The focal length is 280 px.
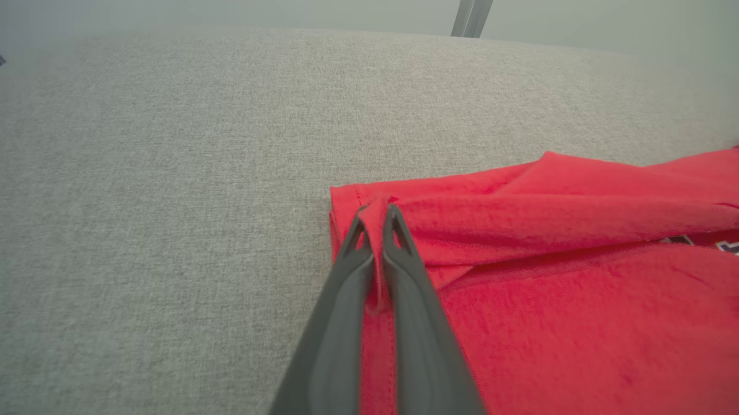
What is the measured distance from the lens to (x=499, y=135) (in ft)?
0.667

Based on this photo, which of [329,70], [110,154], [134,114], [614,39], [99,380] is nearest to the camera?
[99,380]

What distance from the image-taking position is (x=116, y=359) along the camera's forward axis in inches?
4.10

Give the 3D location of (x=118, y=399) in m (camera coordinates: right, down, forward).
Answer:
(-0.093, 0.075, 0.097)

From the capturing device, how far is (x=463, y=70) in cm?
26.5

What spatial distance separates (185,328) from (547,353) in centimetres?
15.2

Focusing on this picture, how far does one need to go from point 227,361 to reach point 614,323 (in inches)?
6.72

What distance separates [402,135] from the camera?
193mm

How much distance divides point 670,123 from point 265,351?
1.212 ft

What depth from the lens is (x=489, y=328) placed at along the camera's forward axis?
122mm

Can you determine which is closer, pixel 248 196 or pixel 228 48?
pixel 248 196

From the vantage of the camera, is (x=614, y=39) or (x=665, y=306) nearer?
(x=665, y=306)

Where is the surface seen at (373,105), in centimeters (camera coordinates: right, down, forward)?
(0.3, -7.0, 21.2)

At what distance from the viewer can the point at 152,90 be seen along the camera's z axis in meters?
0.206

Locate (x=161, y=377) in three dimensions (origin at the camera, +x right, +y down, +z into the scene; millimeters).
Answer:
(-80, 69, 103)

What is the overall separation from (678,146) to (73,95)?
0.483m

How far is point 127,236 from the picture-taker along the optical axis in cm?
13.3

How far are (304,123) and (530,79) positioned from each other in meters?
0.218

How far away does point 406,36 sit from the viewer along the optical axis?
12.56 inches

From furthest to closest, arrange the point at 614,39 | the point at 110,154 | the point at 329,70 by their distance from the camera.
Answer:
the point at 614,39 > the point at 329,70 > the point at 110,154

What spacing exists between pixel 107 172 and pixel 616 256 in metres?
0.287

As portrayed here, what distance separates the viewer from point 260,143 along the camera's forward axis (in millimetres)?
177

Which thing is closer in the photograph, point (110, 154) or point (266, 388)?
point (266, 388)
